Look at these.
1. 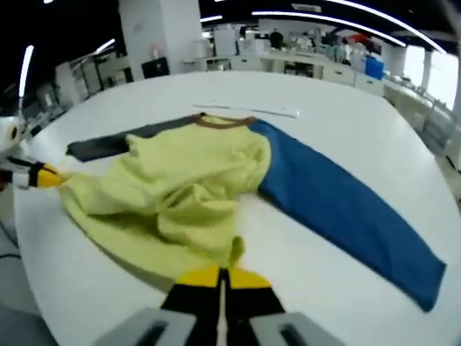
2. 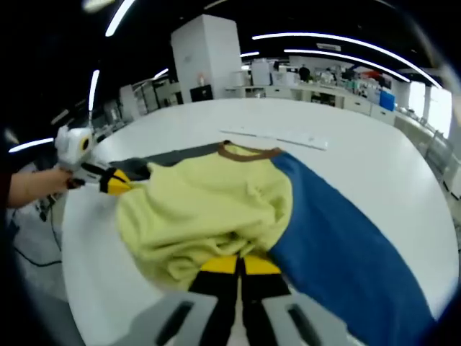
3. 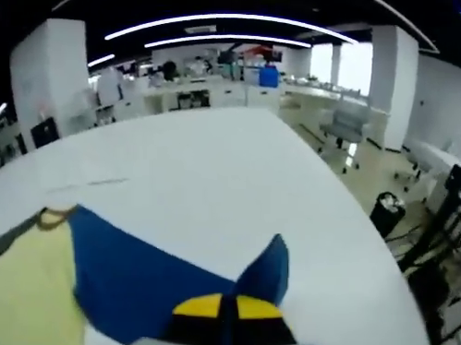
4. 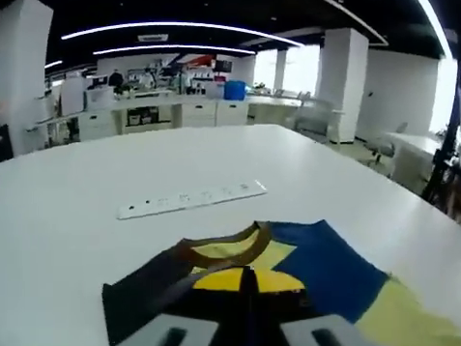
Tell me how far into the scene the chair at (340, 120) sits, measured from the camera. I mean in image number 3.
Approximately 209.9 centimetres

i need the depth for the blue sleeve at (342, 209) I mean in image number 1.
Approximately 18.8 centimetres

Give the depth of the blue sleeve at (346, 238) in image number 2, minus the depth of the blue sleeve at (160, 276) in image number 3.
-5.8 centimetres

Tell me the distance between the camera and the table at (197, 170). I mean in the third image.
Approximately 39.8 centimetres

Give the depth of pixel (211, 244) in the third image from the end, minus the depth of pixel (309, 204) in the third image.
-16.3 centimetres

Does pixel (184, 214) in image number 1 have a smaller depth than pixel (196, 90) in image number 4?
Yes

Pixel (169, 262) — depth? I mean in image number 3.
Approximately 20.9 centimetres

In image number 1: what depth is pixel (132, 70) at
Approximately 270.2 centimetres

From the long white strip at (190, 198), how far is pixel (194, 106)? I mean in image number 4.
Approximately 198.3 centimetres

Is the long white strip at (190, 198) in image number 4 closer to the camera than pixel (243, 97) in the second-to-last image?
Yes

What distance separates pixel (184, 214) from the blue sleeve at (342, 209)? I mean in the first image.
Approximately 18.0 centimetres

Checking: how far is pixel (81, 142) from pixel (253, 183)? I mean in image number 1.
Approximately 49.3 centimetres

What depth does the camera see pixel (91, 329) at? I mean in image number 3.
Approximately 11.2 centimetres

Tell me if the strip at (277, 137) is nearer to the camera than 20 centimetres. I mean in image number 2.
No

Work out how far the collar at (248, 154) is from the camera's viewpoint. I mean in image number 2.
Approximately 29.1 centimetres

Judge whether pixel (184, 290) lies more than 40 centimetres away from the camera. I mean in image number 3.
No

